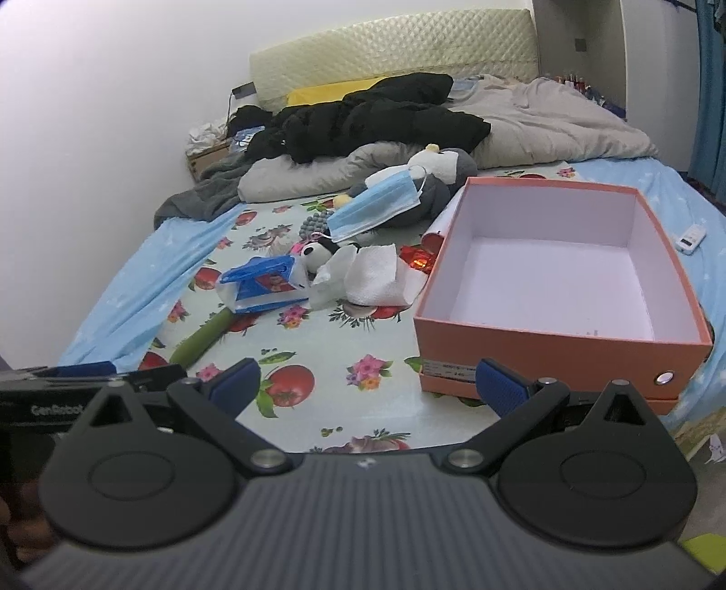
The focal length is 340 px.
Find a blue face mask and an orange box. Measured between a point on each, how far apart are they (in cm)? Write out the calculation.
Blue face mask: pixel (394, 195), depth: about 56.0 cm
Orange box: pixel (563, 279), depth: about 46.0 cm
Difference across the image: about 29.4 cm
Depth difference = 56.0 - 46.0 = 10.0 cm
Total distance = sqrt(difference across the image^2 + depth difference^2) = sqrt(29.4^2 + 10.0^2) = 31.1 cm
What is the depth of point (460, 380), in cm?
34.1
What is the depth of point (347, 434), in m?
0.354
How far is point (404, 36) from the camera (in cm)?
162.9
